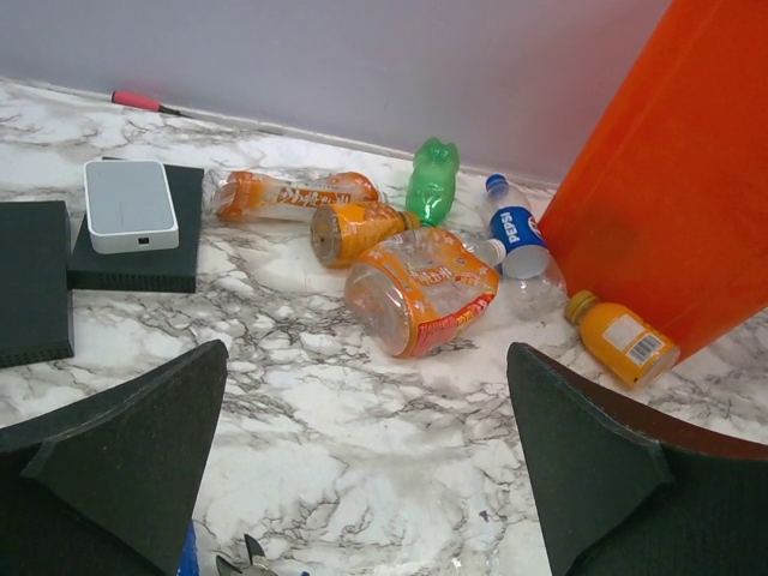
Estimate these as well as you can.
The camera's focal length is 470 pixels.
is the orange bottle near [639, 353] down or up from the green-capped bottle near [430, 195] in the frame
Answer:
down
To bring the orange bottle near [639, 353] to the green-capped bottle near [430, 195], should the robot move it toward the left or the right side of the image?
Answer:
left
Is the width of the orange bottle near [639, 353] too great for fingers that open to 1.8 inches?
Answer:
Yes
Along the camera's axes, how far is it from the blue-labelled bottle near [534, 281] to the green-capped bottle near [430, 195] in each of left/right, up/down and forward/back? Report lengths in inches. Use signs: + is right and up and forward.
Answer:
-4.6, 4.2, 1.2
